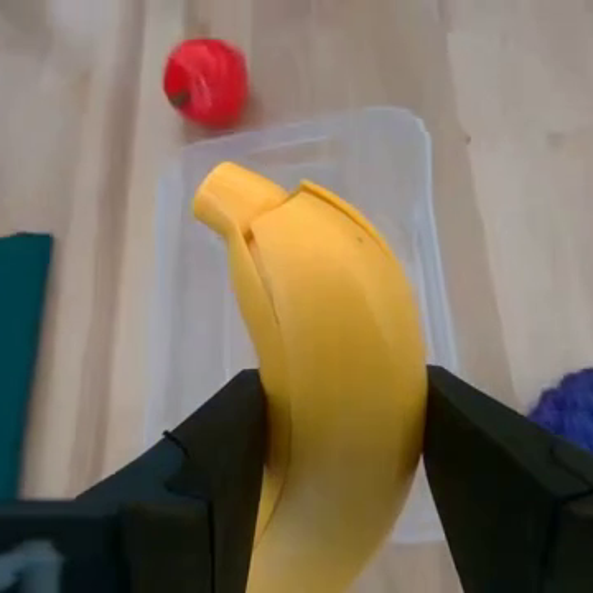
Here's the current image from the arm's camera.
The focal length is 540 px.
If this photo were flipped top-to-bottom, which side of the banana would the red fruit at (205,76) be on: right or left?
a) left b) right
a) left
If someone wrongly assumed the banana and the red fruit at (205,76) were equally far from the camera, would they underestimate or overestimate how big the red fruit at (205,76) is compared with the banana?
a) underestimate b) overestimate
a) underestimate
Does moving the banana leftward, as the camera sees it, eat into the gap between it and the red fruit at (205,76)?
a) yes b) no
a) yes
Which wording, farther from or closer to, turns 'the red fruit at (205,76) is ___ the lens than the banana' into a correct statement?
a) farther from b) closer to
a) farther from
